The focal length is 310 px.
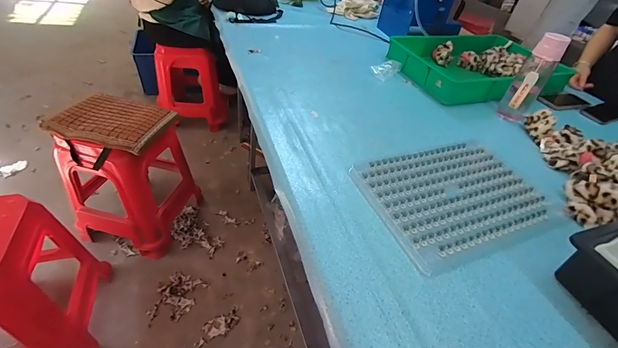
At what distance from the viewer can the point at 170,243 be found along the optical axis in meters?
1.283

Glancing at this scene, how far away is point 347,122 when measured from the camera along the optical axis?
78.4cm

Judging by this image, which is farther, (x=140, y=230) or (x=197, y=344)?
(x=140, y=230)

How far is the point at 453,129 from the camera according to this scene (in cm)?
80.9

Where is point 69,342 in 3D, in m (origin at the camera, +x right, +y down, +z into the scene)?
(-0.716, 0.504, 0.912)

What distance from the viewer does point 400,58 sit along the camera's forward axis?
105.3 centimetres

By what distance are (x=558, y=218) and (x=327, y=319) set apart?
0.506 metres

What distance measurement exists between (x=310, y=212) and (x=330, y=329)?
0.190m

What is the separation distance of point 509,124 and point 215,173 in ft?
4.308

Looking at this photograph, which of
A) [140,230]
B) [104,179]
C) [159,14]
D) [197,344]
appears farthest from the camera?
[159,14]

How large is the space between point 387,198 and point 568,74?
0.952 meters

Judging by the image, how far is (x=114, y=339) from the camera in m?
1.022

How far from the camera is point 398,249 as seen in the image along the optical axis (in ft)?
1.661

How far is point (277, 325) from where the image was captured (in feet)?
3.628

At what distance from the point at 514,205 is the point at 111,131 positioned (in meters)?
1.132

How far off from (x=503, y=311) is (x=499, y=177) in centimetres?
32.5

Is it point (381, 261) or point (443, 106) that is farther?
point (443, 106)

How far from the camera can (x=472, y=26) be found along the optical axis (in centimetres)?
241.7

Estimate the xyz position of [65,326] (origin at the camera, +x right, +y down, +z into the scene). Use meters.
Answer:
(-0.717, 0.448, 0.898)

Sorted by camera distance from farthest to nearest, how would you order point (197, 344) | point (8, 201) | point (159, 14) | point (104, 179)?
point (159, 14) > point (104, 179) > point (197, 344) > point (8, 201)

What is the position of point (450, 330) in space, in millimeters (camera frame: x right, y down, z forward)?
(193, 215, 418)

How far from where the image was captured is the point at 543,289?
483 millimetres
